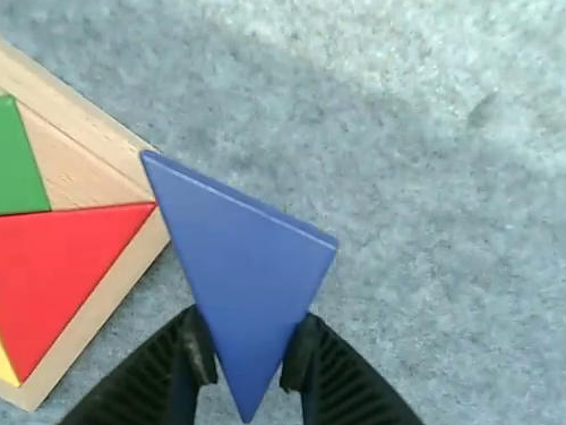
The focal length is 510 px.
1. Next: the point at column 104, row 57 or the point at column 393, row 317, which is closer to the camera?
The point at column 104, row 57.
2. Which sits in front relative to the camera, the point at column 464, row 19 or the point at column 451, row 248?
The point at column 464, row 19.
3. Give me the range from the camera to the point at column 437, row 339.
Around 18.7 cm.
4. What is the depth value of the point at column 519, row 173?
Around 16.1 cm.
5. How far are the point at column 451, row 248 and the point at column 437, row 339 from each other?
Around 3.8 cm.
6. Guess how far the point at column 174, row 49 is from the lens.
Around 14.7 cm.
